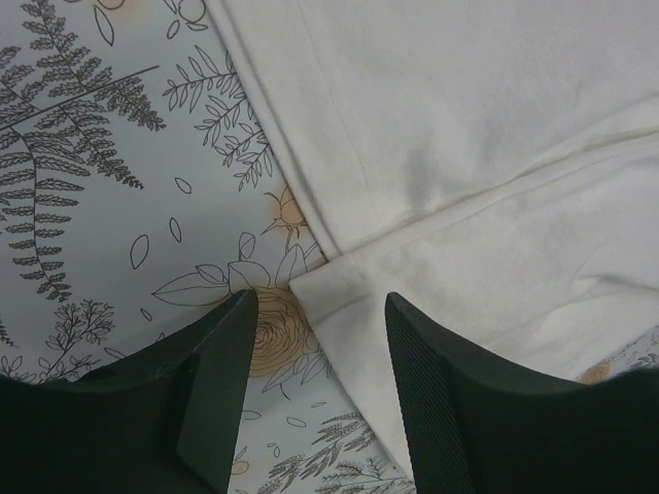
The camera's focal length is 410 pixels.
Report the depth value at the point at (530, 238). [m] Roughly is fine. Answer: Roughly 0.17 meters.
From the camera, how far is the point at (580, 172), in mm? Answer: Roughly 166 millimeters.
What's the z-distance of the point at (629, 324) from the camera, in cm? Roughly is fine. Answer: Roughly 25 centimeters.
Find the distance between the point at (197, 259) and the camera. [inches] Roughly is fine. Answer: Roughly 5 inches.
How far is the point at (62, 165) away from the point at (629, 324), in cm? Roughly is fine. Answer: Roughly 31 centimeters.
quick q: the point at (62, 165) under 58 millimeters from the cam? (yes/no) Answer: No.
